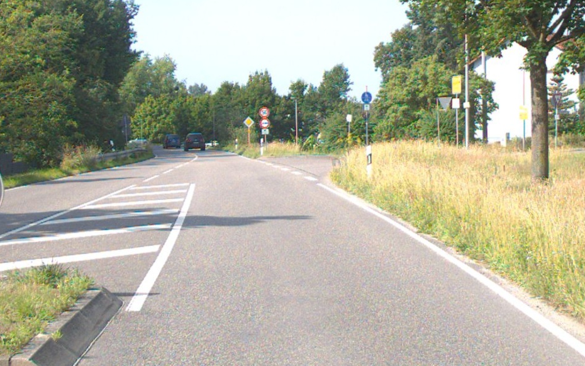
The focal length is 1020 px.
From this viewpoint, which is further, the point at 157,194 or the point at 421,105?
the point at 421,105

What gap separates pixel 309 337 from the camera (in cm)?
717

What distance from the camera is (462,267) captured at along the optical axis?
1053 centimetres

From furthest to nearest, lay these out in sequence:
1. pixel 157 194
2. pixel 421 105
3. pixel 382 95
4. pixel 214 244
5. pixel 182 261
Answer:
pixel 382 95 → pixel 421 105 → pixel 157 194 → pixel 214 244 → pixel 182 261

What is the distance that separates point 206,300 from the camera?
8.68 meters

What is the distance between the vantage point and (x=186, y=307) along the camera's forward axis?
827 centimetres

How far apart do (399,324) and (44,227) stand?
8106mm

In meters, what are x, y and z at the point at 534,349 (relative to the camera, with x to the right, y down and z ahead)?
(1.61, 1.06, 6.77)

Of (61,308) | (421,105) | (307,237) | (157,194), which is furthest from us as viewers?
(421,105)

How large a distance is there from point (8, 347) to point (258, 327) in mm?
1969

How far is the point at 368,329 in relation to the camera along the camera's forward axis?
749 cm

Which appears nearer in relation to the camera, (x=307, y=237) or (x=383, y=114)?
(x=307, y=237)

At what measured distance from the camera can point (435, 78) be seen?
203ft

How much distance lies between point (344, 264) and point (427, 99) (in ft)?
177

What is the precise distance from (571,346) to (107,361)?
121 inches

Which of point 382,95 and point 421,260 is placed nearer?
point 421,260

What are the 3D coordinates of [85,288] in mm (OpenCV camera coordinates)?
(-1685, 817, 8419)

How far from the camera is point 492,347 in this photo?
22.4ft

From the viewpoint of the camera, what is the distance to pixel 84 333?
7.11m

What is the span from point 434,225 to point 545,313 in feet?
22.7

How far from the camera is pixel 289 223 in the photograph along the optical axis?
49.9 feet

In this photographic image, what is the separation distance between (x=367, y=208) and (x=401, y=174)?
176 cm

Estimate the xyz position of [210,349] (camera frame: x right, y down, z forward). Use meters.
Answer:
(-0.54, 1.04, 6.78)
